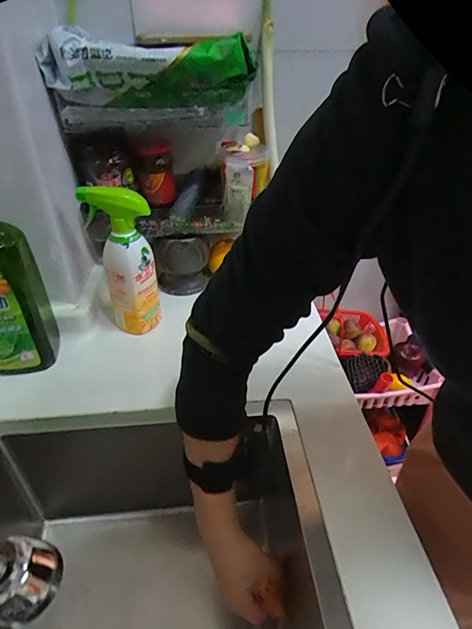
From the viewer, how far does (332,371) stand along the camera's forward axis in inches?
22.36

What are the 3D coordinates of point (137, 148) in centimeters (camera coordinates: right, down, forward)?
(-15.5, -26.0, 62.1)

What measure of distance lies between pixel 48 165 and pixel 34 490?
46.2 cm

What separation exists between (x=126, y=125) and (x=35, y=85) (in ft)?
0.39

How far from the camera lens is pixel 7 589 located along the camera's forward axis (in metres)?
0.21

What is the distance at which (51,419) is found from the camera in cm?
50.7

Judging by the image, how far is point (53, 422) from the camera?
0.50 meters

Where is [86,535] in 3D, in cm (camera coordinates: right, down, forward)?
(-21.3, 31.5, 56.6)

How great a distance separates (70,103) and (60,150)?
0.07 m

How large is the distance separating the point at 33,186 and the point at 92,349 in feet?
0.82

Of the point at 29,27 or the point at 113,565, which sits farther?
the point at 113,565

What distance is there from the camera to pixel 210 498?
426 millimetres

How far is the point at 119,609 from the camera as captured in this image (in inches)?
20.20

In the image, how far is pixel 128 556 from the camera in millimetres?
559

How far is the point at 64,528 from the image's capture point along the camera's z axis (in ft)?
1.87

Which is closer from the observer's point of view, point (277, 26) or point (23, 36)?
point (23, 36)

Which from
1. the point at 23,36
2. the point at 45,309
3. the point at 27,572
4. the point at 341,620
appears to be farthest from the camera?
the point at 45,309

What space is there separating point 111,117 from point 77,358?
0.35 metres

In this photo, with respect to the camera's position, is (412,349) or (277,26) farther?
(412,349)

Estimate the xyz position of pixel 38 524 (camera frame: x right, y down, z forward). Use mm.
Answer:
(-294, 312, 590)

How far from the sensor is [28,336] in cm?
53.4

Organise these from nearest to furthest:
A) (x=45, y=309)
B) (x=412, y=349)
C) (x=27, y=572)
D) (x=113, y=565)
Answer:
(x=27, y=572) < (x=113, y=565) < (x=45, y=309) < (x=412, y=349)

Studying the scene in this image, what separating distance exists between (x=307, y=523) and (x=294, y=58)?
646 millimetres
